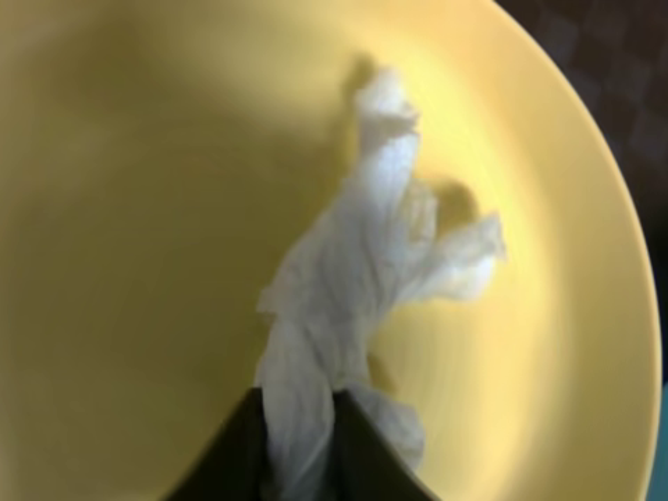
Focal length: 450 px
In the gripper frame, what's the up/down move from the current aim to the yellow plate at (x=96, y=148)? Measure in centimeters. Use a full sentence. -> The vertical component of the yellow plate's offset from the gripper axis, in the wrist image, is 4.7 centimeters up.
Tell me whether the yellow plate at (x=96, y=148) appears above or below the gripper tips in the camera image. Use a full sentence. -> The yellow plate at (x=96, y=148) appears above the gripper tips in the camera image.
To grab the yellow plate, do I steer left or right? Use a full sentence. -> To line up with the yellow plate, the gripper must shift left.
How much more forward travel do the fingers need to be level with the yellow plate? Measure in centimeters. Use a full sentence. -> The axial distance from the jaws to the yellow plate is 3.7 centimeters.
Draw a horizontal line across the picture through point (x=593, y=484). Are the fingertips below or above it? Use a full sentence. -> In the picture, the fingertips are above point (x=593, y=484).
